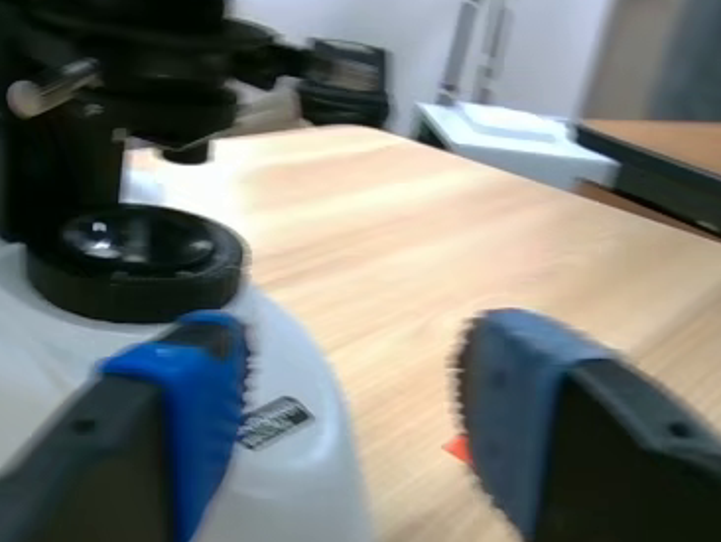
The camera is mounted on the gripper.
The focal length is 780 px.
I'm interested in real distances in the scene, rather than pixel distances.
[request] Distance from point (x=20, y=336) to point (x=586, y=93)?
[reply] approx. 324.6 cm
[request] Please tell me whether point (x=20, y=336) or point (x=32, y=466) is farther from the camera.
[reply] point (x=20, y=336)
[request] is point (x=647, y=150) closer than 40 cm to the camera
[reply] no
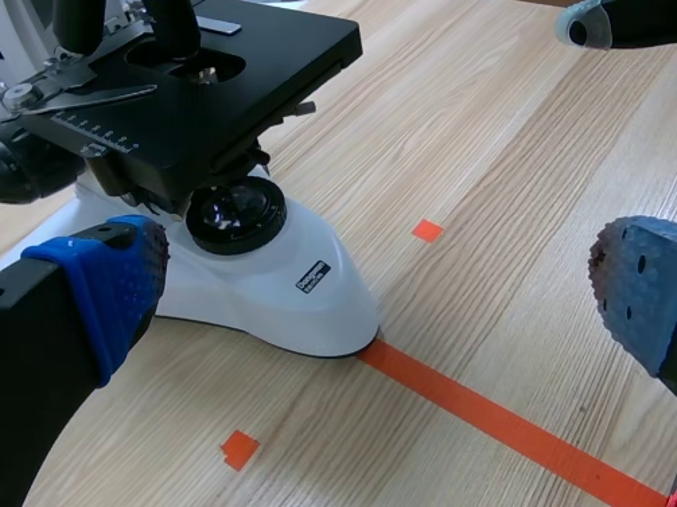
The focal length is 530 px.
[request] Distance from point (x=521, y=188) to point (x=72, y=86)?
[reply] approx. 34.0 cm
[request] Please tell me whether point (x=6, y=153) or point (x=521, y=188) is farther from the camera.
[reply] point (x=521, y=188)
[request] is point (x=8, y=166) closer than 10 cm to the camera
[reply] no
